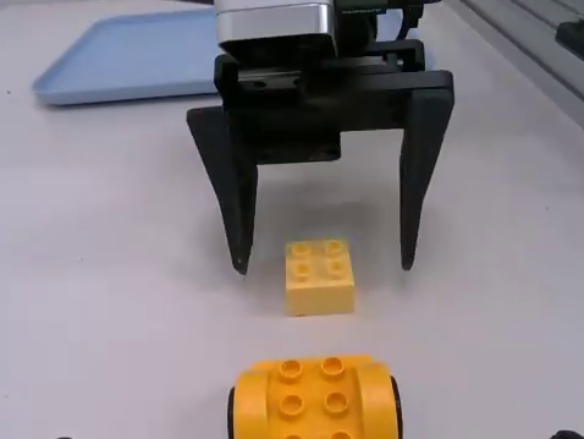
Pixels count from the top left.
Q: How wide is the small yellow block at [320, 281] where the fingers would close on it? Tell me briefly.
A: The small yellow block at [320, 281]: about 0.032 metres.
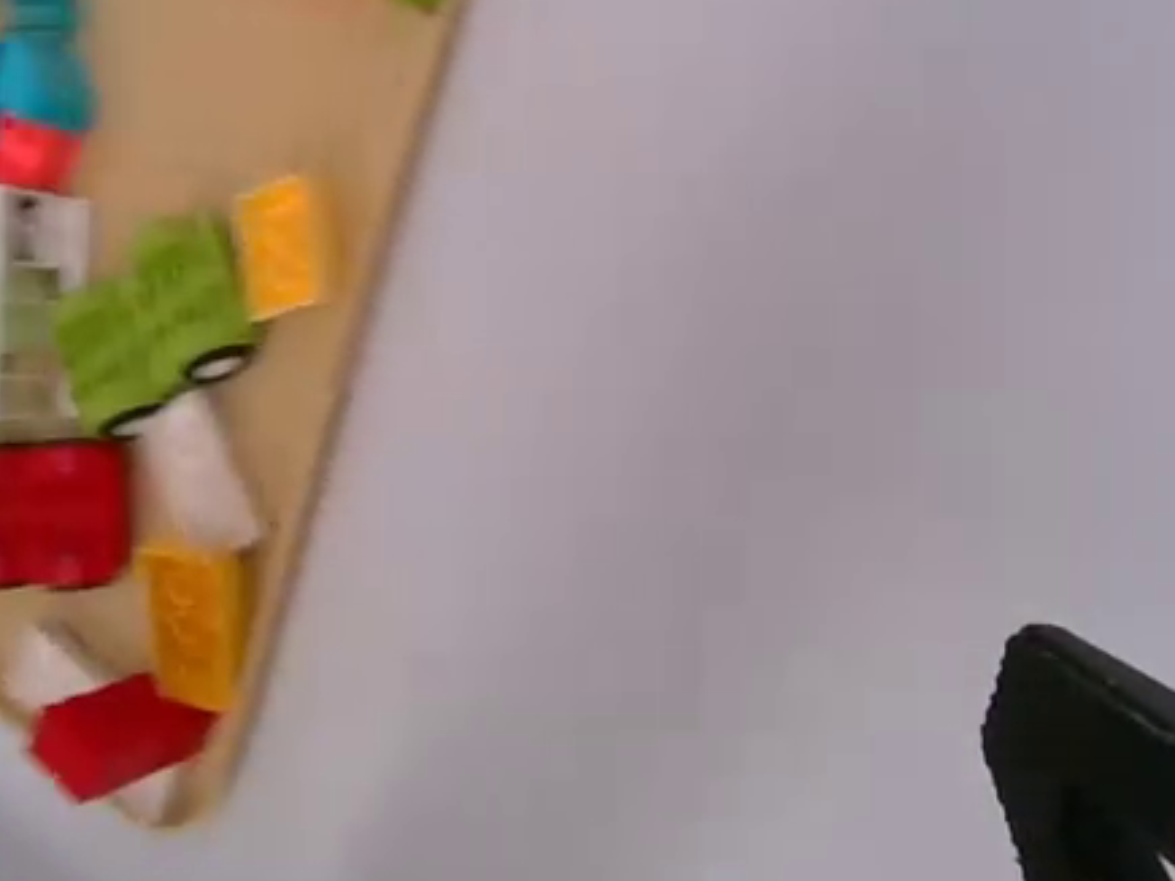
Q: How wide is the red studded block at [109, 736] where the fingers would close on it? Tell me briefly.
A: The red studded block at [109, 736]: about 0.035 metres.
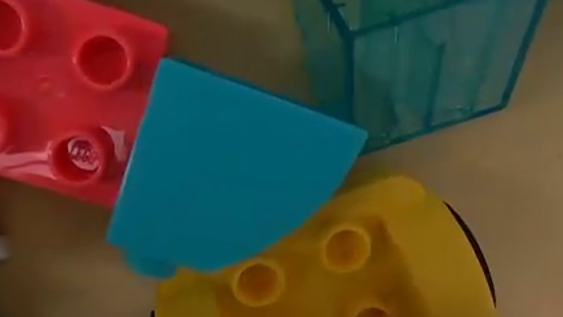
Q: How wide is the blue block at [234, 163] where the fingers would close on it? Tell me briefly.
A: The blue block at [234, 163]: about 0.030 metres.
